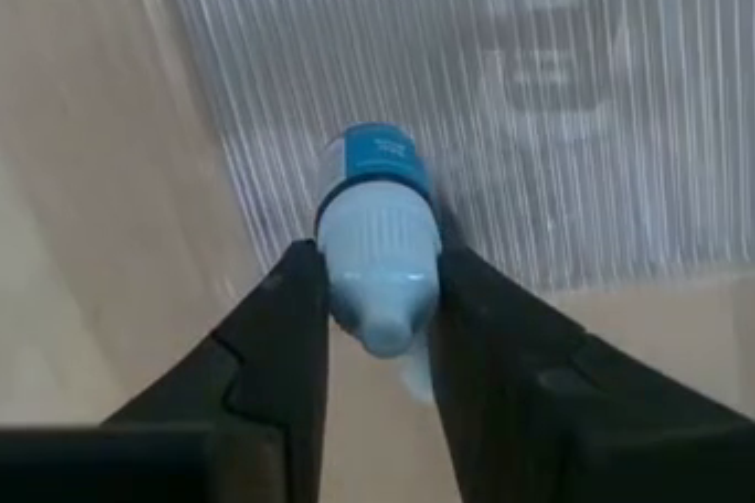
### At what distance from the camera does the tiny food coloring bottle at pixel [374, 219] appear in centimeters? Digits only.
9.7

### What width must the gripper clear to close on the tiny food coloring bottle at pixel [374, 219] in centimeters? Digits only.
1.7

